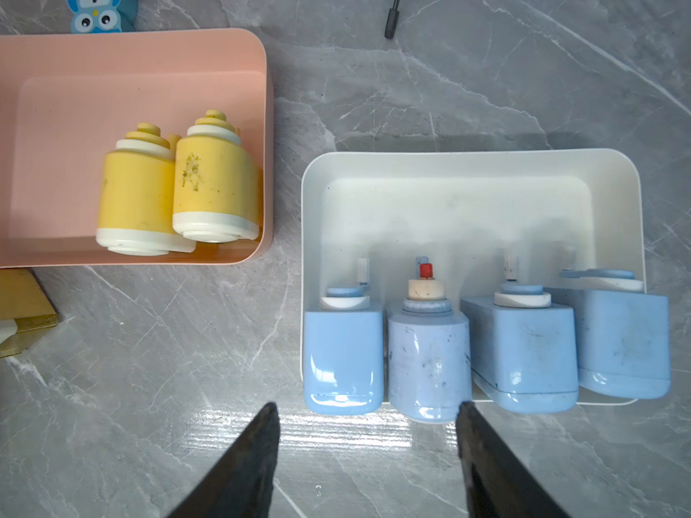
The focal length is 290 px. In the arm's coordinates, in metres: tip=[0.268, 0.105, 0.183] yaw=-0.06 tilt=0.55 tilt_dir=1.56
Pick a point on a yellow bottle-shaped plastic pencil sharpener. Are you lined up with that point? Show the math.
Yellow bottle-shaped plastic pencil sharpener: pixel (134, 231)
Where the gripper would land: (374, 350)
Gap right in the image ≈ -0.158 m
Gap up in the image ≈ 0.070 m
Image right, in the arm's axes = (cos(yaw), sin(yaw)) = (cos(-0.06), sin(-0.06)) = (0.998, -0.060)
Image up, in the arm's axes = (-sin(yaw), cos(yaw)) = (0.060, 0.998)
Move = gap right · image right + gap up · image up = -0.158 · (0.998, -0.060) + 0.070 · (0.060, 0.998) = (-0.153, 0.079) m
New position = tip + move = (0.268, 0.105) + (-0.153, 0.079) = (0.115, 0.184) m
Distance to move = √((-0.153)² + 0.079²) = 0.172 m
Lined up (within 0.02 m)? 0.172 ≥ 0.02, so no
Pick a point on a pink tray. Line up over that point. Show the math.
Pink tray: pixel (59, 92)
Where the gripper would land: (374, 350)
Gap right in the image ≈ -0.313 m
Gap up in the image ≈ 0.210 m
Image right, in the arm's axes = (cos(yaw), sin(yaw)) = (cos(-0.06), sin(-0.06)) = (0.998, -0.060)
Image up, in the arm's axes = (-sin(yaw), cos(yaw)) = (0.060, 0.998)
Move = gap right · image right + gap up · image up = -0.313 · (0.998, -0.060) + 0.210 · (0.060, 0.998) = (-0.300, 0.228) m
New position = tip + move = (0.268, 0.105) + (-0.300, 0.228) = (-0.032, 0.333) m
Distance to move = √((-0.300)² + 0.228²) = 0.377 m
Lined up already (within 0.02 m)? 0.377 ≥ 0.02, so no
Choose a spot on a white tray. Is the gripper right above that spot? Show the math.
White tray: pixel (456, 207)
Where the gripper would land: (374, 350)
Gap right in the image ≈ 0.074 m
Gap up in the image ≈ 0.106 m
Image right, in the arm's axes = (cos(yaw), sin(yaw)) = (cos(-0.06), sin(-0.06)) = (0.998, -0.060)
Image up, in the arm's axes = (-sin(yaw), cos(yaw)) = (0.060, 0.998)
Move = gap right · image right + gap up · image up = 0.074 · (0.998, -0.060) + 0.106 · (0.060, 0.998) = (0.080, 0.101) m
New position = tip + move = (0.268, 0.105) + (0.080, 0.101) = (0.348, 0.206) m
Distance to move = √(0.080² + 0.101²) = 0.129 m
Lined up (within 0.02 m)? 0.129 ≥ 0.02, so no
